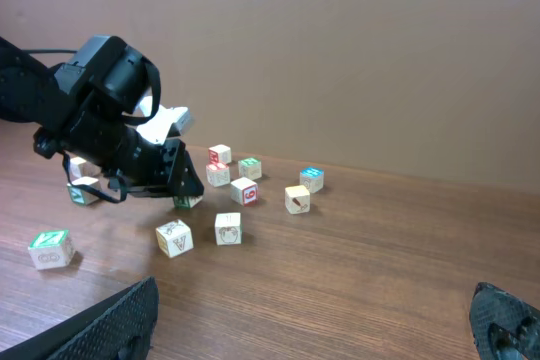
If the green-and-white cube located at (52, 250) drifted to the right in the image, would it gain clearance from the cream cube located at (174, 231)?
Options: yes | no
no
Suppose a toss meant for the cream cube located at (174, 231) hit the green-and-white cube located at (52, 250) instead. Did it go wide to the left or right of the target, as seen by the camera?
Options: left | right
left
